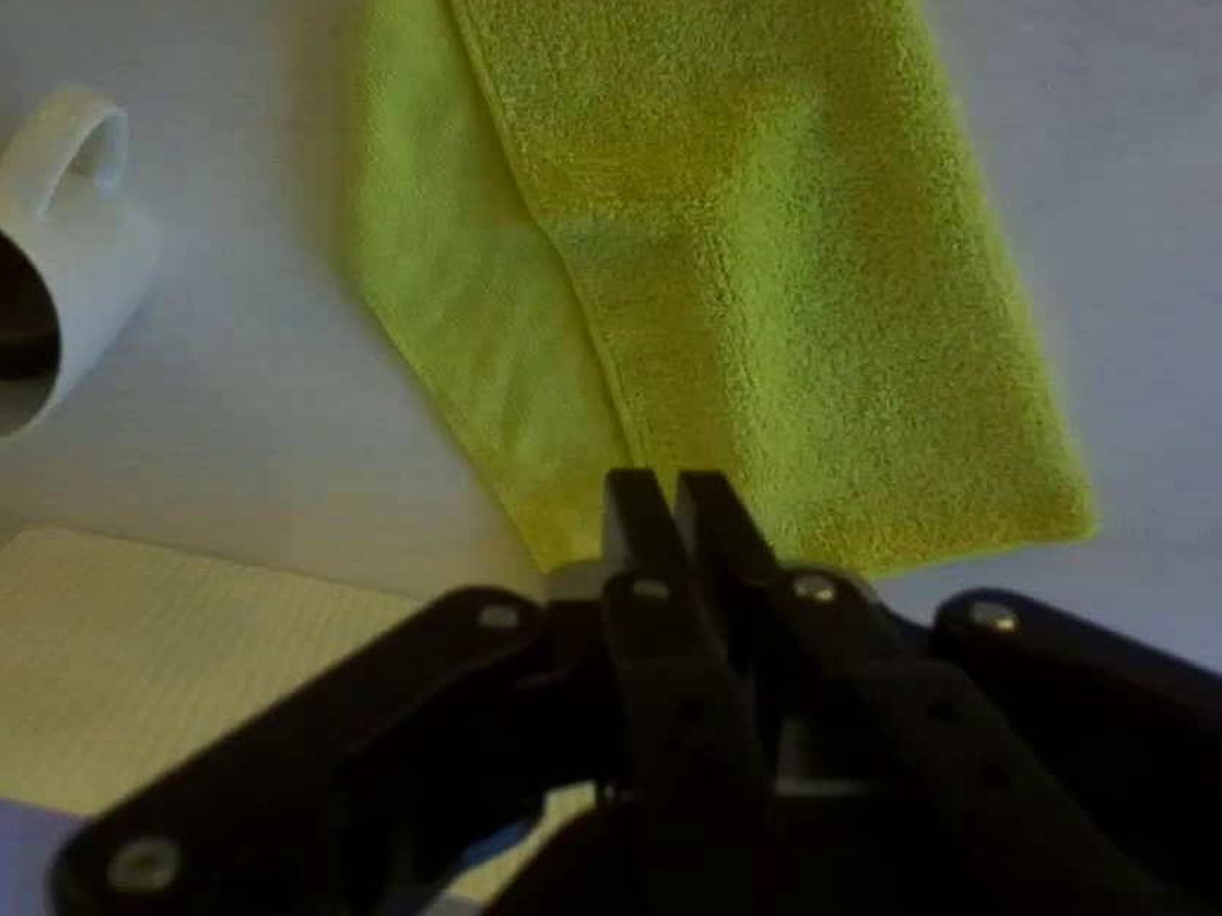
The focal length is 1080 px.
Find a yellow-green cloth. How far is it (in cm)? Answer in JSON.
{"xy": [681, 266], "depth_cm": 39.1}
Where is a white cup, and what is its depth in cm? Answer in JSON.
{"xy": [40, 212], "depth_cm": 31.8}
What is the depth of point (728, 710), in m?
0.097
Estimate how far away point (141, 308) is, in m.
0.427
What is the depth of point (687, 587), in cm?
13.1
